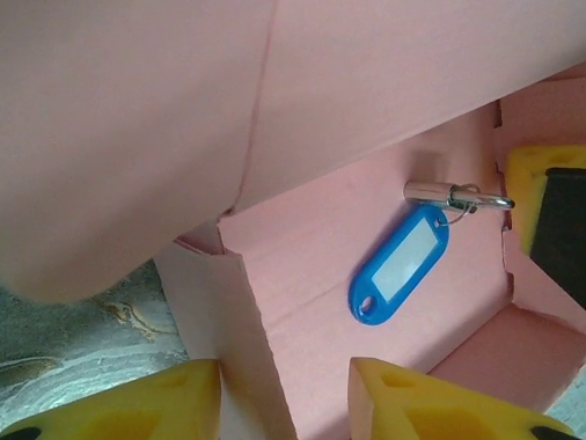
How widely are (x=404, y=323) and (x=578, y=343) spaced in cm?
7.6

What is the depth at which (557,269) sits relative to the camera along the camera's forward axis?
0.157 meters

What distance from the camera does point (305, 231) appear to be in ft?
0.439

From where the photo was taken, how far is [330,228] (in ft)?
0.459

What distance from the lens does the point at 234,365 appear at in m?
0.082

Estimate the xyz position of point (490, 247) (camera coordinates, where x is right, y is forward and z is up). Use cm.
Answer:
(8.4, 19.6, -1.2)

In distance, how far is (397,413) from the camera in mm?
68

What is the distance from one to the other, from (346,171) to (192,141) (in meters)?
0.091

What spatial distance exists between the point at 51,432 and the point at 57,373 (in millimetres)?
44

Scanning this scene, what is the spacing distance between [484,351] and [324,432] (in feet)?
0.255

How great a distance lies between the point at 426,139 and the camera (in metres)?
0.161

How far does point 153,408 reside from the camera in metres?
0.070

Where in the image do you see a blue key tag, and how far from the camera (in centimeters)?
[401,265], 15.6 centimeters

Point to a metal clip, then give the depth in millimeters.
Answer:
[456, 196], 147 millimeters

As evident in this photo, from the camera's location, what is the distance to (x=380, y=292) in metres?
0.153

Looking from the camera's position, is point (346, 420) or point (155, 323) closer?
point (155, 323)

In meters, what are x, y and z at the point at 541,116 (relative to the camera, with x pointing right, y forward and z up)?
(0.091, 0.168, 0.038)

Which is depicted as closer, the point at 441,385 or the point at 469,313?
the point at 441,385

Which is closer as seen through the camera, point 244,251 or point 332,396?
point 244,251
